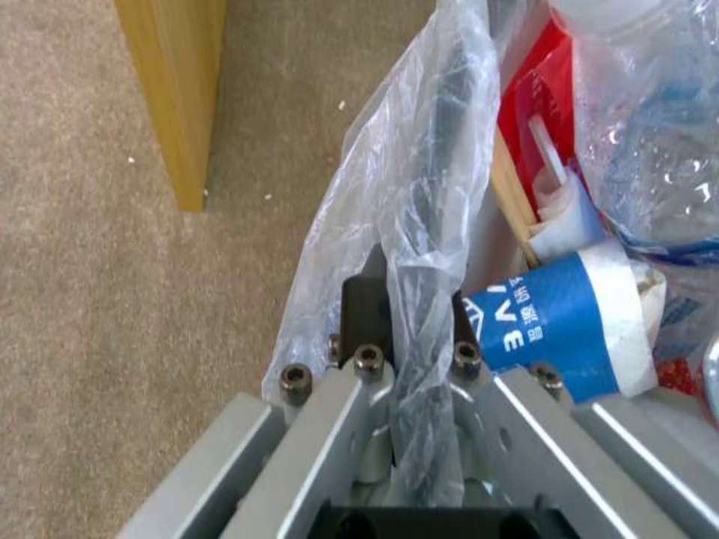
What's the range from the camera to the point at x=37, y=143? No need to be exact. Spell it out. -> forty centimetres
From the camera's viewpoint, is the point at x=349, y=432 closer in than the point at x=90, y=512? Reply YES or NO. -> YES
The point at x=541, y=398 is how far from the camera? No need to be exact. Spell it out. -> eight centimetres
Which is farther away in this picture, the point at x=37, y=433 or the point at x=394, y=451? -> the point at x=37, y=433
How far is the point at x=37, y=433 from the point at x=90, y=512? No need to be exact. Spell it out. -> seven centimetres
